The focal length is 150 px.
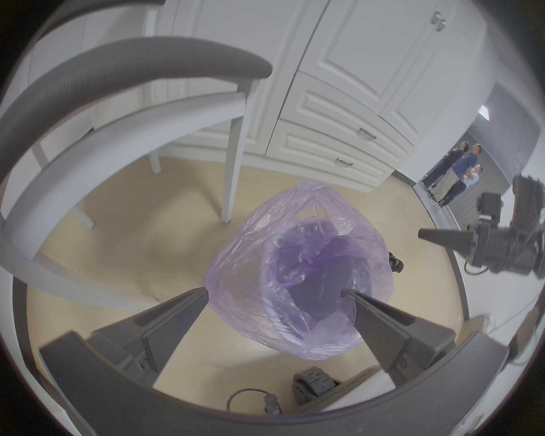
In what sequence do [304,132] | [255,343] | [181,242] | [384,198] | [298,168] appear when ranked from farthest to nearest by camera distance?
[384,198]
[298,168]
[304,132]
[181,242]
[255,343]

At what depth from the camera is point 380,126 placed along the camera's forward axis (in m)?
0.50

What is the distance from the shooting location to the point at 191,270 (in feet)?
1.21

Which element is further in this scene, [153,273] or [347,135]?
[347,135]

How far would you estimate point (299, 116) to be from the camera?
1.568ft

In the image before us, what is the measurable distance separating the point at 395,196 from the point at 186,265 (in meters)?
1.69

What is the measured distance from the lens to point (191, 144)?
0.52 m

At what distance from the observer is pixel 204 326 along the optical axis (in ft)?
0.98

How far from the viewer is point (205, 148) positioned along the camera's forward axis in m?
0.56

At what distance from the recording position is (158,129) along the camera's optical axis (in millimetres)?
102

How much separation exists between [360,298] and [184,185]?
0.61 meters

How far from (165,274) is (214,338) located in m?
0.21

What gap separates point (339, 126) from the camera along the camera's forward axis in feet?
1.67

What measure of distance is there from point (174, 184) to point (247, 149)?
328mm

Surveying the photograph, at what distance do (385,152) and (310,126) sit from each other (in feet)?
1.50

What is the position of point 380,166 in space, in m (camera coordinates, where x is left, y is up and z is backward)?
(-0.623, 0.303, -0.706)

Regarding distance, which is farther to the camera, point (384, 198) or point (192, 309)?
point (384, 198)

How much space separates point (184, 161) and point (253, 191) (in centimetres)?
34.5

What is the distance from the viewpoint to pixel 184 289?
0.34 m

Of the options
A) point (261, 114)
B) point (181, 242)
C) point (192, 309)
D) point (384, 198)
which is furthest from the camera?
point (384, 198)

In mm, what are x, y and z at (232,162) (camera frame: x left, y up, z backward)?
(82, 116, -289)

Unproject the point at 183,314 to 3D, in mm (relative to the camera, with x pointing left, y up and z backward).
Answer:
(47, -51, -62)

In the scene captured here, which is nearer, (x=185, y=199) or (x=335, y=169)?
(x=185, y=199)
